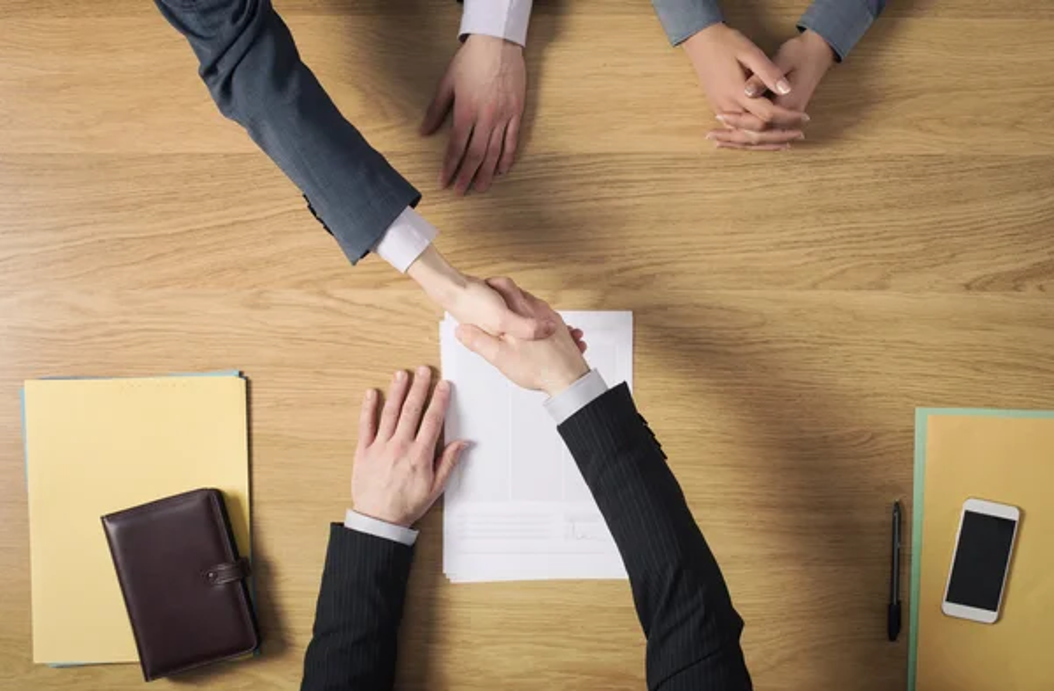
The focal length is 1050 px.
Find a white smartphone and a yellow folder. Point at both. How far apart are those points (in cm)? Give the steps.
White smartphone: at (981, 561), depth ~ 114.7 cm
Yellow folder: at (116, 475), depth ~ 113.7 cm
Difference in the image plane ~ 94.9 cm
Depth difference = 114.7 - 113.7 = 1.0 cm
Distance = sqrt(difference in the image plane**2 + depth difference**2) = sqrt(94.9**2 + 1.0**2) = 94.9 cm
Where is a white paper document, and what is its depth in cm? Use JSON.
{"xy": [524, 470], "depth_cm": 115.0}
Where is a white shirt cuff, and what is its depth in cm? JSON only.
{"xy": [380, 528], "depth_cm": 111.6}
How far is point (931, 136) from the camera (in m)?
1.16
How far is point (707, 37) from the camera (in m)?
1.13
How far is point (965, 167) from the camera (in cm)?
115.5
